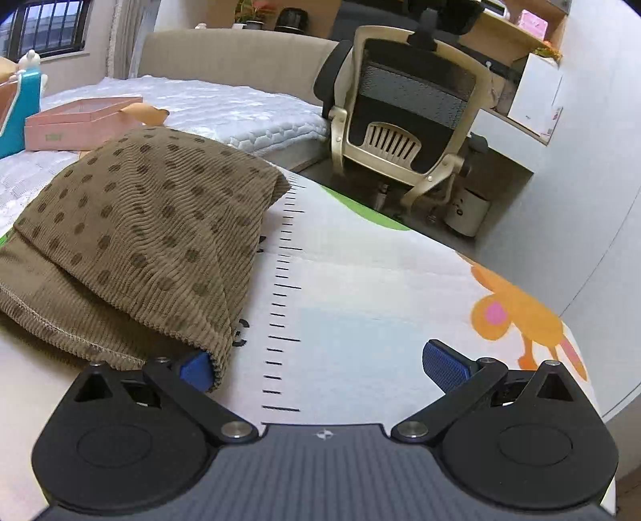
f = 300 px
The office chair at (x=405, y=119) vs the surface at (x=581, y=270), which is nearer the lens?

surface at (x=581, y=270)

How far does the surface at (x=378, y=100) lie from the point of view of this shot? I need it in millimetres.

897

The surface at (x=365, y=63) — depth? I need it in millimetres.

813

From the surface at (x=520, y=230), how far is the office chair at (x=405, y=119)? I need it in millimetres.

751

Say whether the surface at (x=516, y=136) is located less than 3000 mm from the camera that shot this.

Yes

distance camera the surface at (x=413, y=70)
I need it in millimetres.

753

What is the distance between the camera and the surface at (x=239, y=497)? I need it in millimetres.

38

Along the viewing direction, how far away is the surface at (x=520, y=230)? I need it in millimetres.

1166

